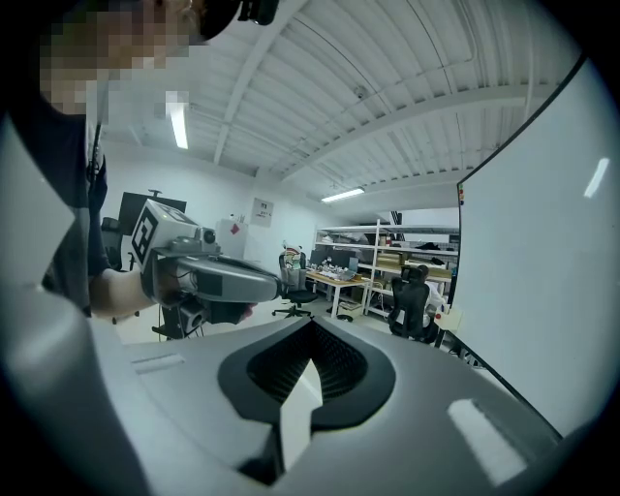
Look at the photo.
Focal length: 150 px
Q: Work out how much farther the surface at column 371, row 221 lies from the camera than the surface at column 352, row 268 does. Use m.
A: Roughly 2.14 metres farther from the camera.
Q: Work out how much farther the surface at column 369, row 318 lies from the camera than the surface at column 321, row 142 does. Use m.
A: Roughly 0.46 metres farther from the camera.
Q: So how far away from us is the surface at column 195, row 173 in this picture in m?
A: Somewhere near 2.28 metres.
